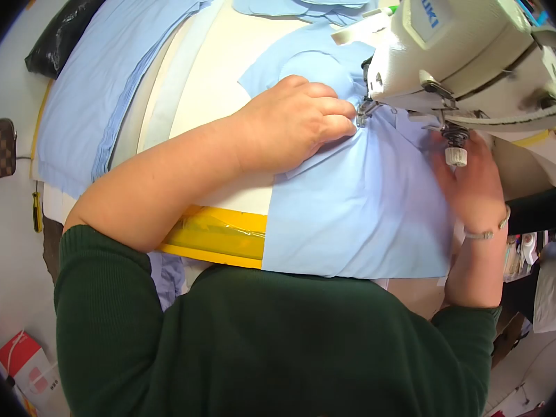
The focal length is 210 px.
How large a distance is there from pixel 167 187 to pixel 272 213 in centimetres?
11.9

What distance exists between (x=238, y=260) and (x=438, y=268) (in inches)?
11.29

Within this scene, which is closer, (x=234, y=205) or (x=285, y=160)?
(x=285, y=160)

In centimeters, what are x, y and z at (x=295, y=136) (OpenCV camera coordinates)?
(1.4, -6.2, 17.4)

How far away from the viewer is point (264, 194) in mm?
238

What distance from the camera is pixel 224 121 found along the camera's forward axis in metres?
0.176

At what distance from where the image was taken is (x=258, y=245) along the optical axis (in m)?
0.236

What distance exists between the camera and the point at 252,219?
0.238 m

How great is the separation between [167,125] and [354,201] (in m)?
0.248

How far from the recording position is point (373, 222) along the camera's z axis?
23.7 cm

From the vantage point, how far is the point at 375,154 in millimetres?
231

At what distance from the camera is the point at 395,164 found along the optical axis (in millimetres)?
231

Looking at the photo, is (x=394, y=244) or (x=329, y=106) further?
(x=394, y=244)

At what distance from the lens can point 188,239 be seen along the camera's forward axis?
0.236 m

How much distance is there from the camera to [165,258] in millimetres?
492

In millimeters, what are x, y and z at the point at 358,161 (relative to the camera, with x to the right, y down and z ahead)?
(93, -54, 231)

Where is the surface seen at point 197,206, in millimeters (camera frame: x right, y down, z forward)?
(-96, -2, 239)

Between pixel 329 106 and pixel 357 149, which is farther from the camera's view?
pixel 357 149

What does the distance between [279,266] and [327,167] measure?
4.94 inches

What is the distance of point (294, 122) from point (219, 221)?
5.38 inches

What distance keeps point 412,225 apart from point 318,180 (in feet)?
0.459
